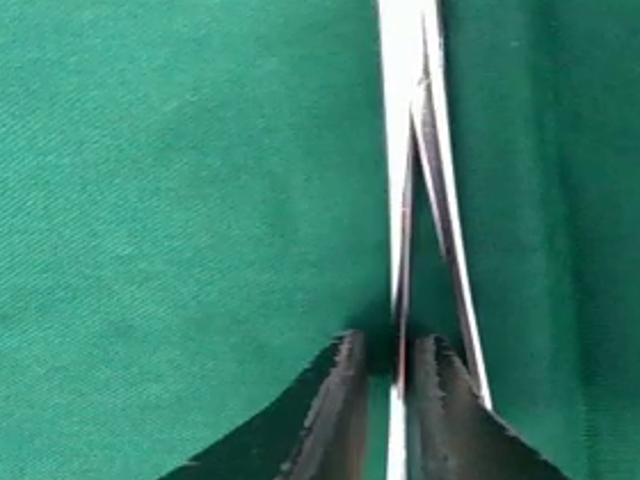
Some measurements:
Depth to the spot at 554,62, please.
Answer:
12 cm
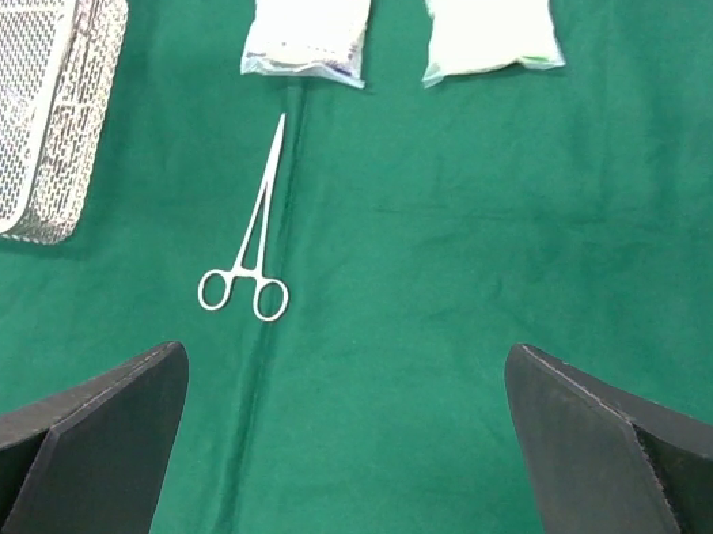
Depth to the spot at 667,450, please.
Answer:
7 cm
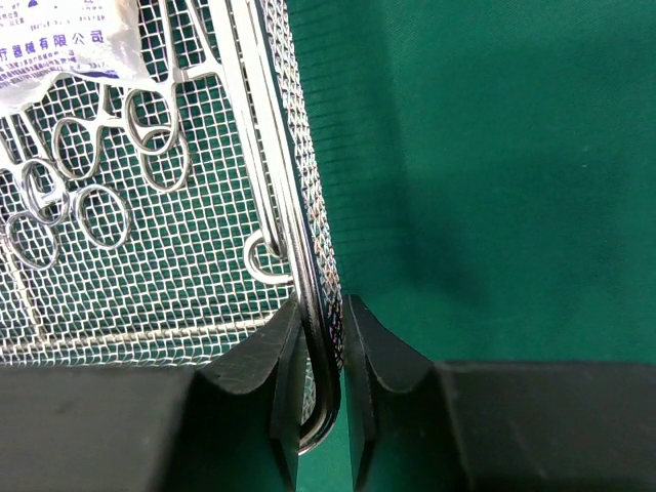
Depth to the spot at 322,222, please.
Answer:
14 cm
